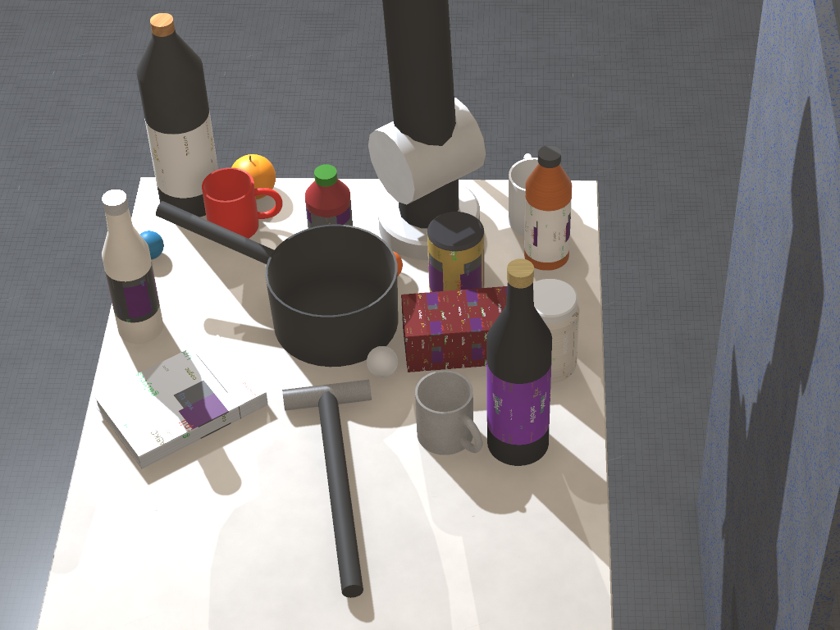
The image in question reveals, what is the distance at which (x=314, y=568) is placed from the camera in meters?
2.086

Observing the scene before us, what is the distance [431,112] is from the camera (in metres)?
2.294

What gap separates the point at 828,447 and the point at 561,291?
0.502 meters

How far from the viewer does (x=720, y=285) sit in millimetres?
3447

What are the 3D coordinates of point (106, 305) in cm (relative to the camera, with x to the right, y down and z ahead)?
(-60.6, -1.8, 345.8)

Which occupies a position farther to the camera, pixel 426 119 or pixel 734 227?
pixel 734 227

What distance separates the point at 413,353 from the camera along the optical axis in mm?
2272

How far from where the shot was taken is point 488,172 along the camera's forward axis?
3694mm

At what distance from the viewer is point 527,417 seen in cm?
212.0

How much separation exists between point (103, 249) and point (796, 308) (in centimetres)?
86.1

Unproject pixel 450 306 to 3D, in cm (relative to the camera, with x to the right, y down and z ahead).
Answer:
(3.9, -1.1, 228.4)

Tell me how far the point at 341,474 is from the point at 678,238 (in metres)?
1.554

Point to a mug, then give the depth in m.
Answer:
(446, 413), 2.144 m

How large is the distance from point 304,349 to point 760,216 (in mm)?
616

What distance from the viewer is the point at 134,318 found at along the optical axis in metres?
2.312

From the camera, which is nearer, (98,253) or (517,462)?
(517,462)

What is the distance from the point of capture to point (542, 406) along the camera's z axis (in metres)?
2.122
